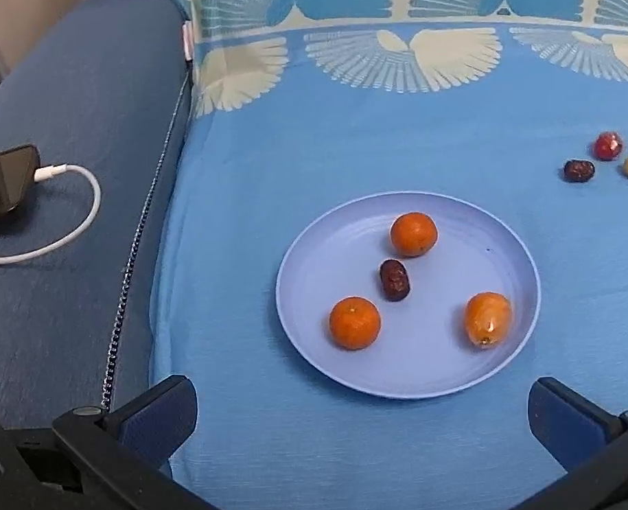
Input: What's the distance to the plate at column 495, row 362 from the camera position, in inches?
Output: It's 12.9 in away.
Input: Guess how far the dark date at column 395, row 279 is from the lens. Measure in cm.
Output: Somewhere near 38.4 cm.
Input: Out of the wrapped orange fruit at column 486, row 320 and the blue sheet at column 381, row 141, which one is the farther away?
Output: The blue sheet sits farther back.
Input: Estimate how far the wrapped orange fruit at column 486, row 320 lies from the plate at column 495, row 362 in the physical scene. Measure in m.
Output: They're about 0.030 m apart.
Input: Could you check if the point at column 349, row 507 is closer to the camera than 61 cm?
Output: yes
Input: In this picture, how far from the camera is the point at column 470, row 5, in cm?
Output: 65.3 cm from the camera.
